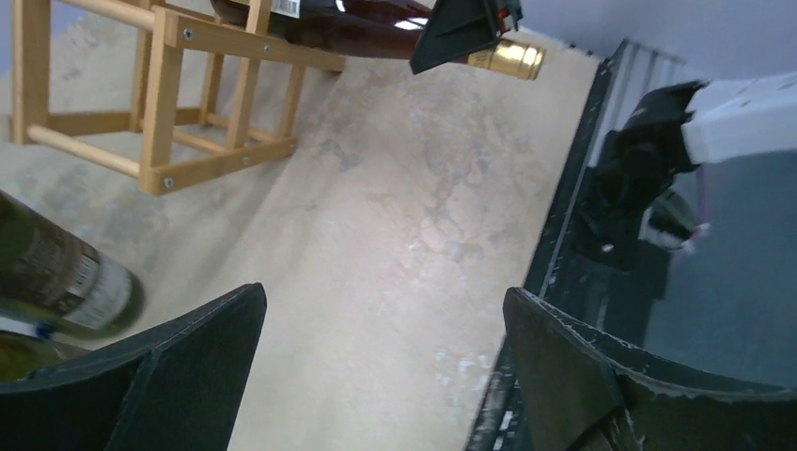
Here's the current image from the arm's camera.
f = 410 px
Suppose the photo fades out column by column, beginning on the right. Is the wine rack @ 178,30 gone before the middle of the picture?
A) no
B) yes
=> A)
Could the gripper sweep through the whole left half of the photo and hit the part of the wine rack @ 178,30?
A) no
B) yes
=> B)
